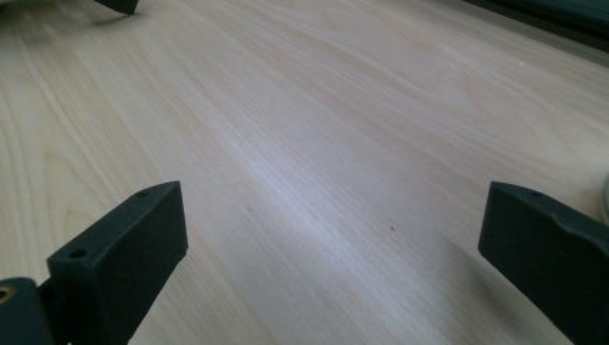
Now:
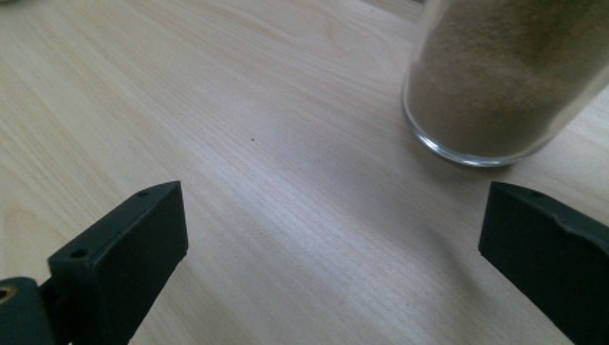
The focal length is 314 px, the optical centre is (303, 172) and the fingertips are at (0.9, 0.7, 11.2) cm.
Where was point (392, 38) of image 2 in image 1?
[553, 103]
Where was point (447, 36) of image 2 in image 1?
out of view
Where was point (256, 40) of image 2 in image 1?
[374, 91]
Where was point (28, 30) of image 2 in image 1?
[121, 55]
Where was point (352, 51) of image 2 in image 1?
[502, 116]
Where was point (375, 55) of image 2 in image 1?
[534, 125]
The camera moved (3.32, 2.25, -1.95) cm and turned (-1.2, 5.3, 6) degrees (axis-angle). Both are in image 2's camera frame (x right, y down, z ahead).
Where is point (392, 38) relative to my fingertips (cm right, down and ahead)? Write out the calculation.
Match in image 1: (553, 103)
Lens distortion: small
Corrected for the turn = (553, 103) rotated by (1.2, -5.3, -6) degrees = (502, 78)
Disparity in x = 502 - 392 = 110 px
Pixels from centre = 502 - 303 = 199 px
Depth = (focal length × move right - pixels from centre × move ahead) / disparity = (314 × 3.32 - 199 × (-1.95)) / 110 = (1042.48 - (-388.05)) / 110 = 1430.53 / 110 = 13.0 cm
Right of the camera = (x - centre x) × depth / focal length = (392 - 303) × 13.0 / 314 = 3.7 cm
Down from the camera = (y - centre y) × depth / focal length = (38 - 172) × 13.0 / 314 = -5.5 cm
Offset = (right, down, depth) - fingertips = (3.7, -5.5, 13.0) - (0.9, 0.7, 11.2) = (2.8, -6.2, 1.8) cm
Between the fingers? no
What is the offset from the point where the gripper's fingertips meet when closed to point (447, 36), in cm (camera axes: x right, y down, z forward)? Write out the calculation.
Match in image 1: out of view, so can't triangulate
Estimated depth ≈ 6.9 cm
Right of the camera = (x - centre x) × depth / focal length = (447 - 303) × 6.9 / 314 = 3.2 cm
Down from the camera = (y - centre y) × depth / focal length = (36 - 172) × 6.9 / 314 = -3.0 cm
Offset = (right, down, depth) - fingertips = (3.2, -3.0, 6.9) - (0.9, 0.7, 11.2) = (2.3, -3.7, -4.3) cm
Between the fingers? no
